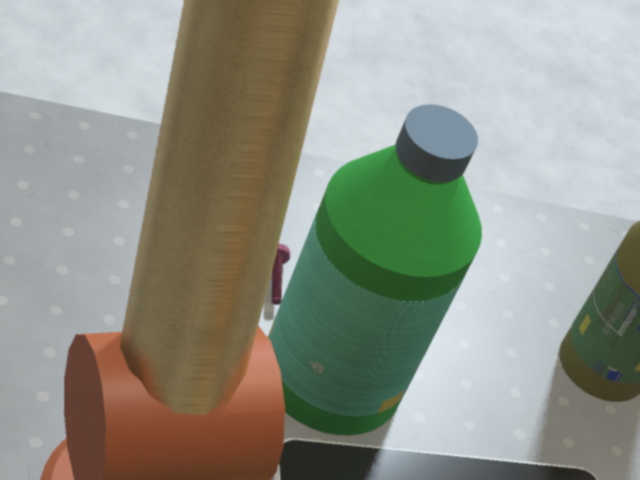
Pixel x=13, y=22: how much farther than the bottle at x=377, y=275 (cm)? Just the number.
Answer:
136.5
Depth order question: does the bolt at x=278, y=272 come after pixel x=35, y=1 going away from the camera?
Answer:
Nope.
distance camera pixel x=592, y=189
In cm, please. Just the number.
Answer:
210.6
